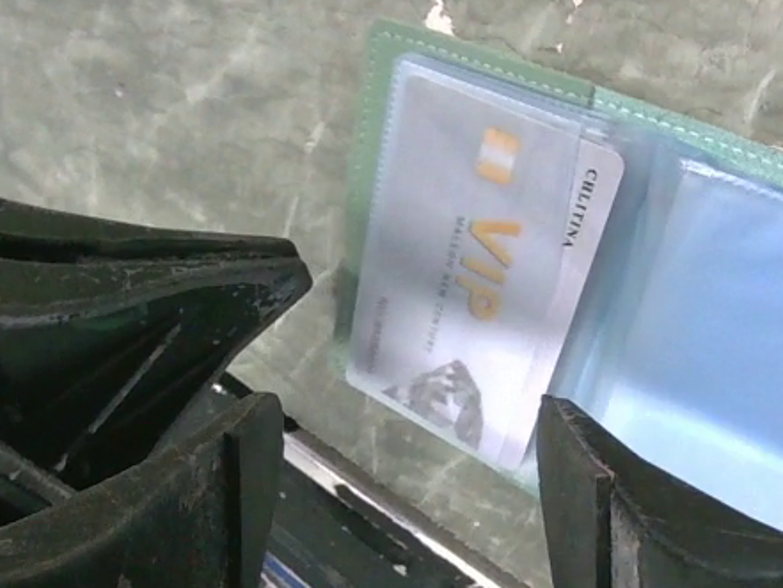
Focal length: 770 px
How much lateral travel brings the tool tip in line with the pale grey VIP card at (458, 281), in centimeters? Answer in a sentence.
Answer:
The lateral shift required before the jaws line up with the pale grey VIP card at (458, 281) is 1.0 cm to the right.
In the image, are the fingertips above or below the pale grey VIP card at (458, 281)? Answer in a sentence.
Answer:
In the image, the fingertips are below the pale grey VIP card at (458, 281).
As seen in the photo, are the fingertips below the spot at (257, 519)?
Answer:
No.
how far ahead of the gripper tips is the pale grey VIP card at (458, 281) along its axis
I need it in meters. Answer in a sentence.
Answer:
Along the gripper's pointing direction, the pale grey VIP card at (458, 281) lies ahead of the fingertips by 0.044 m.
